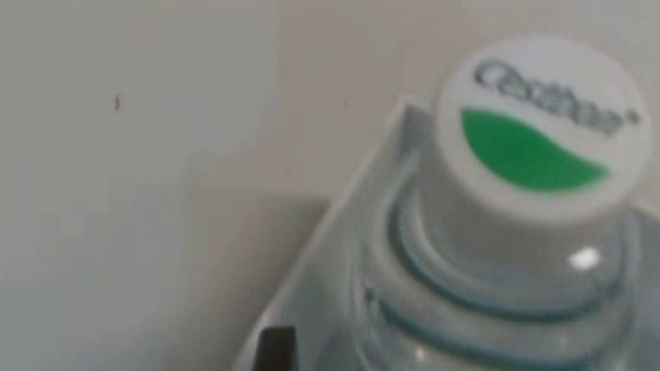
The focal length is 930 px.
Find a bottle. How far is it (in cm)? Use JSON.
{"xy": [493, 272], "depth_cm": 16.9}
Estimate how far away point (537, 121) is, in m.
0.15
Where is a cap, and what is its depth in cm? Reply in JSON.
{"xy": [535, 156], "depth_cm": 15.0}
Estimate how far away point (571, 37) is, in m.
0.36
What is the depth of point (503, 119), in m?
0.15
